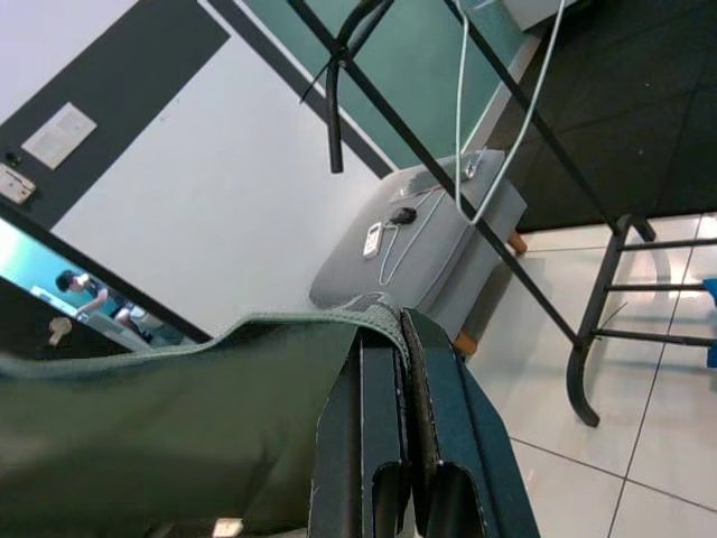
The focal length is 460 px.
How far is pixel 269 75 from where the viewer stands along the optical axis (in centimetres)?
133.6

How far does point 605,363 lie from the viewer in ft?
3.02

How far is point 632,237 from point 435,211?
0.46 metres

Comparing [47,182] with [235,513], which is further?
[47,182]

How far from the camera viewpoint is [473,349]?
116.6 cm

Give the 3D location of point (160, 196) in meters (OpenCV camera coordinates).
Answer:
(-0.517, -0.172, 1.174)

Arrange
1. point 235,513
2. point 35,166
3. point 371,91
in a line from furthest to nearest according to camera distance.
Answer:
point 35,166 → point 371,91 → point 235,513

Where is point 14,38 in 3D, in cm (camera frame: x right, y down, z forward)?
(-77.6, -50.3, 101.6)

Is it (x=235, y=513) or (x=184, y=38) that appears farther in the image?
(x=184, y=38)

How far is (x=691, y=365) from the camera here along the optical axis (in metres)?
0.81

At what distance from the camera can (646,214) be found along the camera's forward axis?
105.3 cm

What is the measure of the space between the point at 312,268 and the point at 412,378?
131.0cm

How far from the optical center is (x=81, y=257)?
1.08 m

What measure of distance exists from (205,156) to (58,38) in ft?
1.35

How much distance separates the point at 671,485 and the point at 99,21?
5.042 ft

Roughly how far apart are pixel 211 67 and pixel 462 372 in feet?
4.47

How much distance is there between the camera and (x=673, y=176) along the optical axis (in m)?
1.05

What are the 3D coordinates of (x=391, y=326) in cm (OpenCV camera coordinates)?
(0.6, 1.3, 9.0)

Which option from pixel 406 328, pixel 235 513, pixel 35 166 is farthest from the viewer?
pixel 35 166

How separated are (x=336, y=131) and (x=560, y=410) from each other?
72.4 cm

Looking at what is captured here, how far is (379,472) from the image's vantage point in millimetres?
64

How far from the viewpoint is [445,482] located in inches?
2.59

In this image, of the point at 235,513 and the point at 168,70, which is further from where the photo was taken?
the point at 168,70
